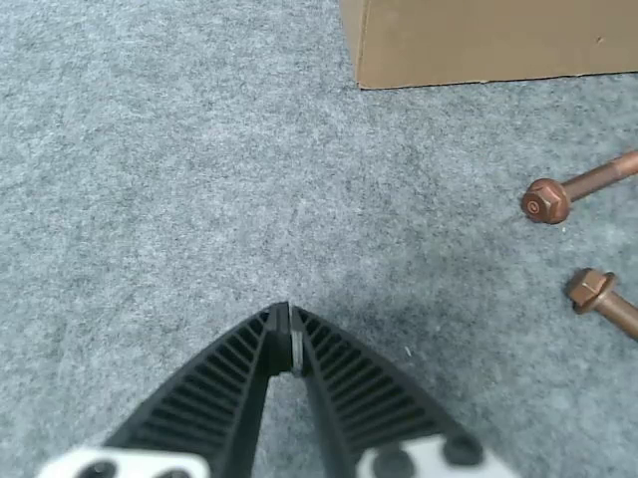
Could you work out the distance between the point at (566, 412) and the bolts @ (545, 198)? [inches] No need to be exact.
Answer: Around 3 inches
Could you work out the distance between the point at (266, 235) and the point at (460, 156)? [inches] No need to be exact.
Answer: Around 4 inches
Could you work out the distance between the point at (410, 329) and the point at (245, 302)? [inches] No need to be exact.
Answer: Around 3 inches
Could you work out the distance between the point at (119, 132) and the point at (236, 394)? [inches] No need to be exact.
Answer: Around 7 inches
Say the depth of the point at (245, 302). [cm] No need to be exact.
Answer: Around 18 centimeters
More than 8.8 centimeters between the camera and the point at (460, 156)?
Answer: Yes
